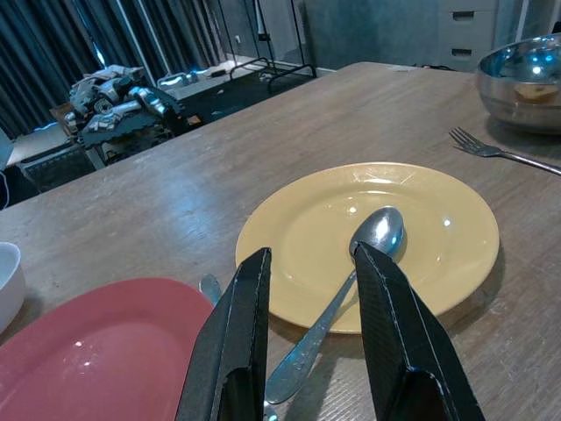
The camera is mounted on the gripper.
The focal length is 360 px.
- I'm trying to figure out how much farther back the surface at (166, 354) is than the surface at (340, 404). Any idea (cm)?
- Approximately 4.3 cm.
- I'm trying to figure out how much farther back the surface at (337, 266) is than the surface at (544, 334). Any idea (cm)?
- Approximately 6.9 cm.
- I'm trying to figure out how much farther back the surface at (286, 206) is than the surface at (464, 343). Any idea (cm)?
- Approximately 13.2 cm.
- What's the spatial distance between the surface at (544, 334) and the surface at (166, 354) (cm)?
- ~22.4 cm
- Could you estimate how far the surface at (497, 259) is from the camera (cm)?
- 24.2 cm from the camera.
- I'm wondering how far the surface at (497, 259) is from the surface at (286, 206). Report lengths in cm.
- About 17.4 cm.
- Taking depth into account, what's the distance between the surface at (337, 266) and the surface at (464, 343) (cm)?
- About 9.5 cm.
